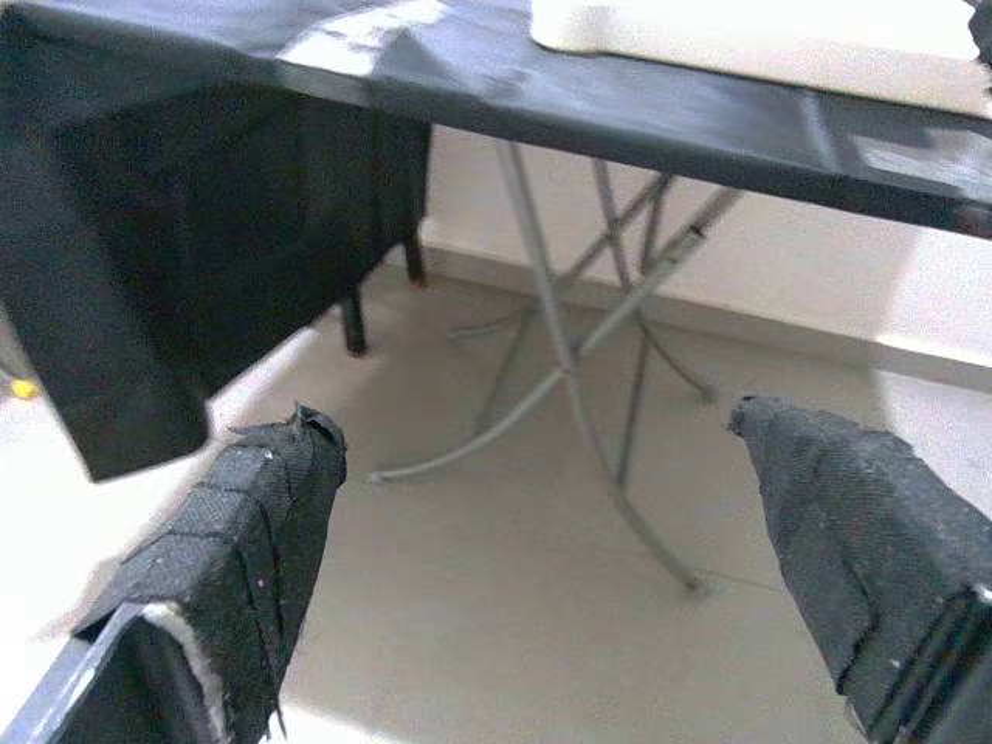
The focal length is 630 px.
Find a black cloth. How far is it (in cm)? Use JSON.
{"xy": [884, 551], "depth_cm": 6.9}
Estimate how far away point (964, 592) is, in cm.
6.0
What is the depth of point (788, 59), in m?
0.468
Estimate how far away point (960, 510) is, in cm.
6.7
